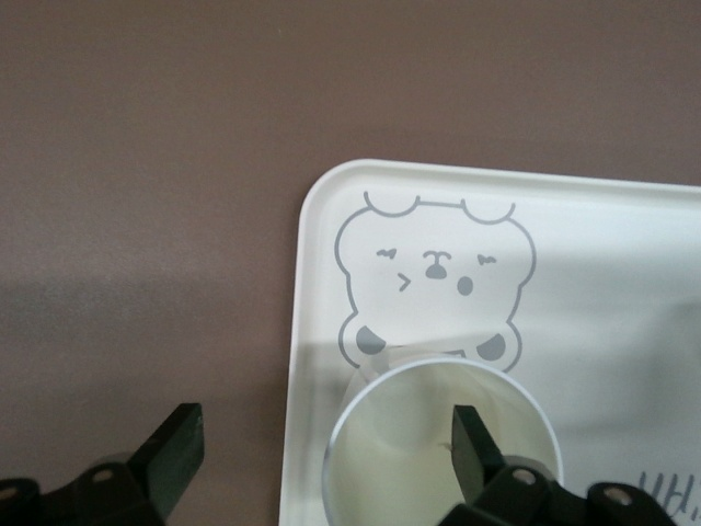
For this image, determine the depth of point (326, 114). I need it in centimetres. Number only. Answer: 22.0
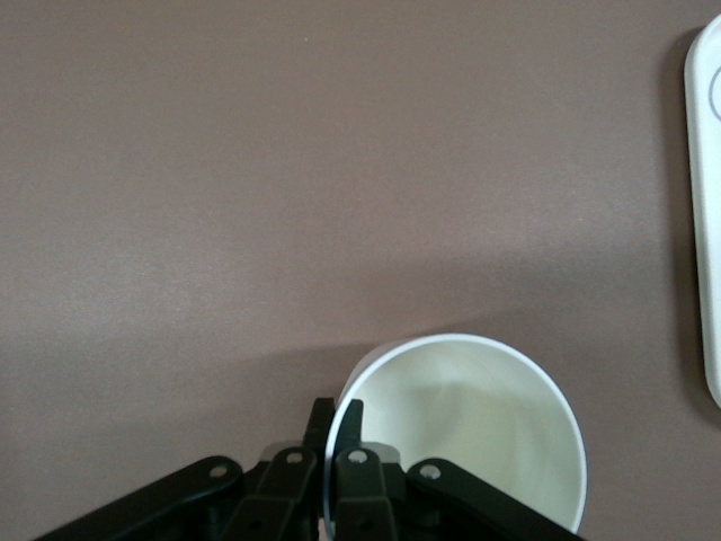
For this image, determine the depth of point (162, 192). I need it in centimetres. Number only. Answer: 22.4
